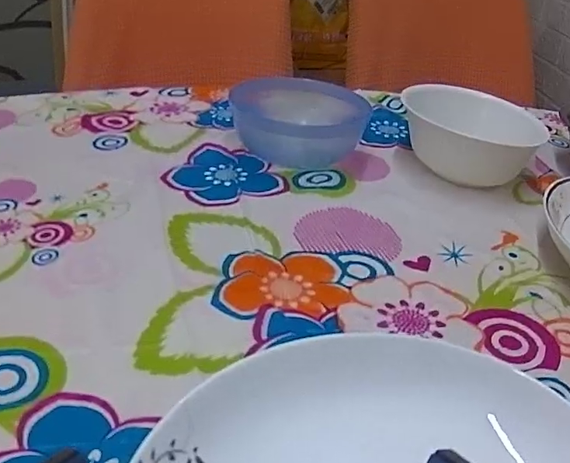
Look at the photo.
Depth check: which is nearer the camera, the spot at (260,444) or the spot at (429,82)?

The spot at (260,444).

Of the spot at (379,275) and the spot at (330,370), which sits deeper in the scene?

The spot at (379,275).

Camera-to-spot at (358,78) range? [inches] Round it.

37 in.

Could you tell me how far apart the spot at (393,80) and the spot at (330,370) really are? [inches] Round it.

33 in.

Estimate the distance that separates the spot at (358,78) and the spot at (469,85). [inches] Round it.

8 in.

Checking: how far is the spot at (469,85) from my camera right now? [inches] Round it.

39 in.

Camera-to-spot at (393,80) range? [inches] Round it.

38 in.

